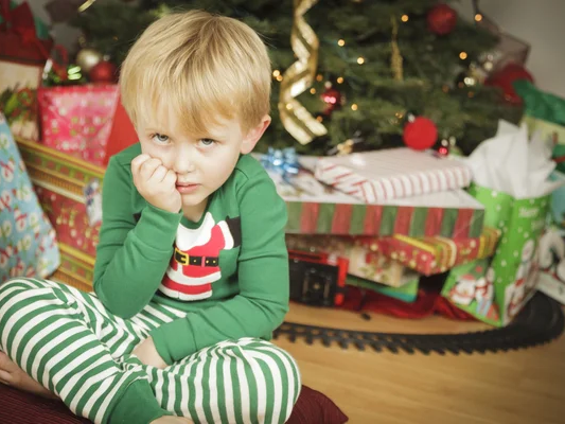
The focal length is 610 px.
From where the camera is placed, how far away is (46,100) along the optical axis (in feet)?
5.17

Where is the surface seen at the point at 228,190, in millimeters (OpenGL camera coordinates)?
(-83, 33, -940)

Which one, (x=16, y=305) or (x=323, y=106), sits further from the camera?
(x=323, y=106)

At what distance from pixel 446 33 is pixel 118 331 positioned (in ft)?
5.07

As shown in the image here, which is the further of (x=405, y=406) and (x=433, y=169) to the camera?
(x=433, y=169)

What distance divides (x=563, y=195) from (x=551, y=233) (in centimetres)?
12

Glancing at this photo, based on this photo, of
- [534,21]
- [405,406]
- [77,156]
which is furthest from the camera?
[534,21]

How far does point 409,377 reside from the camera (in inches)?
53.6

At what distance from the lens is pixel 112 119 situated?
1.58 m

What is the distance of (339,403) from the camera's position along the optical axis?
1.22m

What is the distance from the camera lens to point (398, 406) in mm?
1243

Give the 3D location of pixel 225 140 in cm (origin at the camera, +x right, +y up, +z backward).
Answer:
(-8, 10, -84)

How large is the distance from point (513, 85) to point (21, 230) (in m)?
1.71

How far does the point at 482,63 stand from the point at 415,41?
397 mm

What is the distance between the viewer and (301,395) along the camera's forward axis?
1.02 metres

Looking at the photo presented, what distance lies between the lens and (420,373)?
4.54 feet

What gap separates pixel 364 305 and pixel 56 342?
1.03 metres

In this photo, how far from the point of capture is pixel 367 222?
1580 millimetres

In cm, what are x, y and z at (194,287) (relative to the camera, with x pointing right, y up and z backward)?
(-14, -12, -96)

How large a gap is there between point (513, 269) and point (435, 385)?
1.56 ft

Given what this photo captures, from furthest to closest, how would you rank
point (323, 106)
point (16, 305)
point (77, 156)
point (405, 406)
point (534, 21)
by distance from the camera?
point (534, 21)
point (323, 106)
point (77, 156)
point (405, 406)
point (16, 305)

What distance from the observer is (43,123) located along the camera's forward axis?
159cm

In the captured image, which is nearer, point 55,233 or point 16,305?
point 16,305
